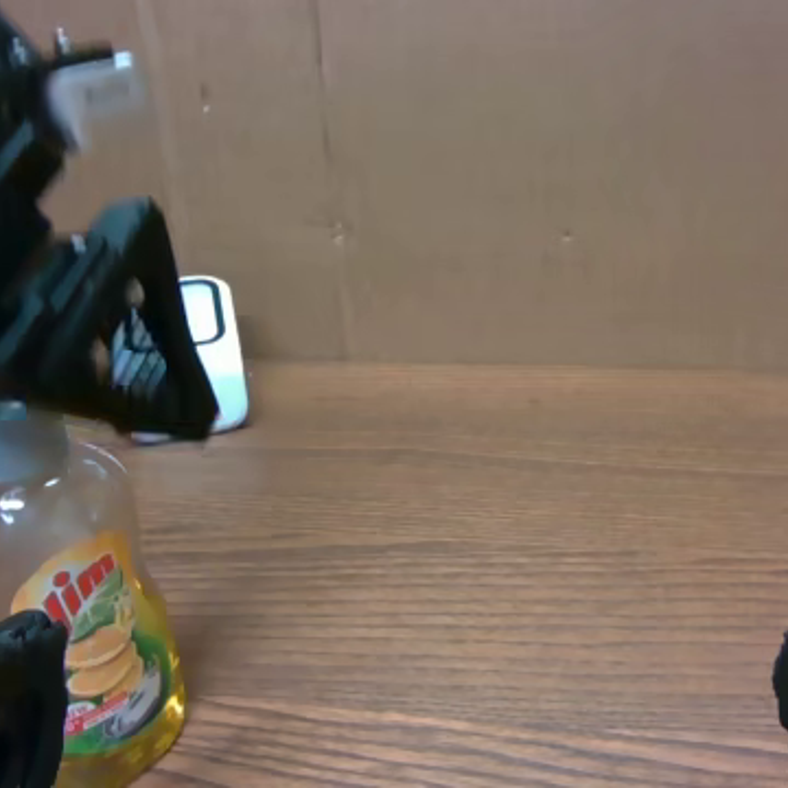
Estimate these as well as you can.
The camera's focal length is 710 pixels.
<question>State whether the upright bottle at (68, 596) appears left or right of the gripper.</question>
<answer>left</answer>
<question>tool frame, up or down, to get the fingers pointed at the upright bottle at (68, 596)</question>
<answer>down</answer>
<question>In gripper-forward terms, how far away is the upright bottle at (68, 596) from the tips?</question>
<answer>about 11.1 centimetres</answer>
